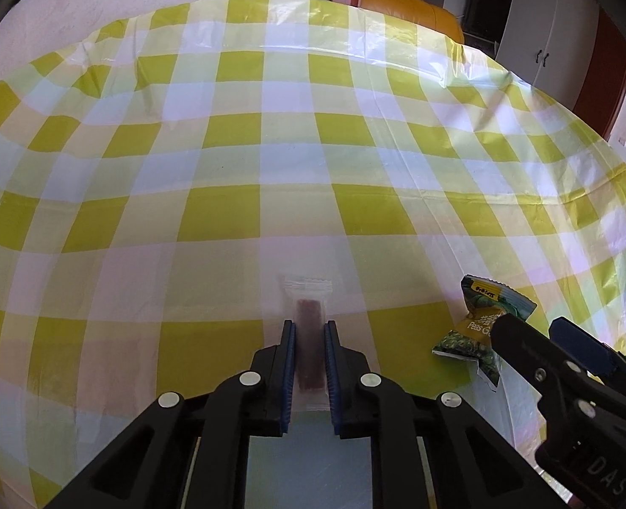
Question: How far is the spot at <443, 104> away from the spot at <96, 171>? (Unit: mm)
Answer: 437 mm

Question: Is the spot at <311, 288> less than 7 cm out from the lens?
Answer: no

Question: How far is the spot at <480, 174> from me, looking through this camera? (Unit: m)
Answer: 0.250 m

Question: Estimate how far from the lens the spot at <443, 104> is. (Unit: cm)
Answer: 29.9 cm

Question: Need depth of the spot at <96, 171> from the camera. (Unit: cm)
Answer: 17.9 cm

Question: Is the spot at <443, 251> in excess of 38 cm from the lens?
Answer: no

